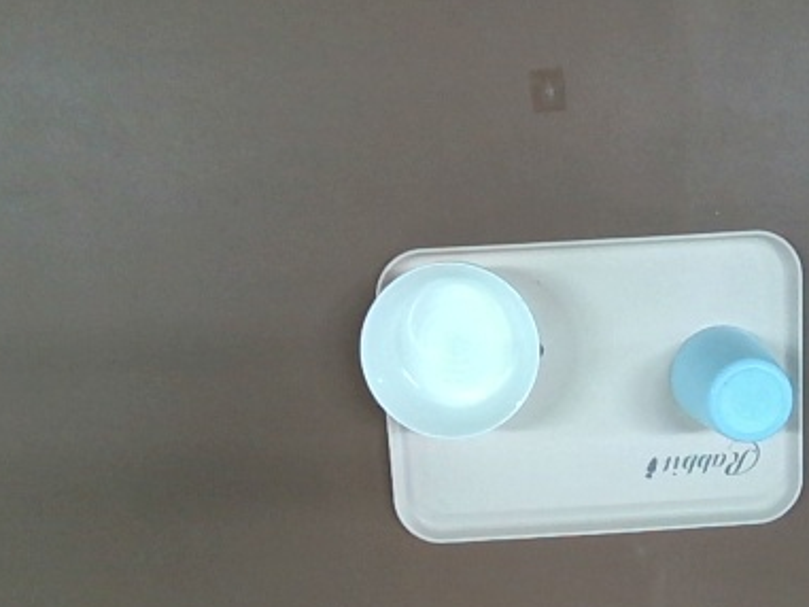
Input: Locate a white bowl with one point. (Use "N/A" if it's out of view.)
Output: <451, 351>
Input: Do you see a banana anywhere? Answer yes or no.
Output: No
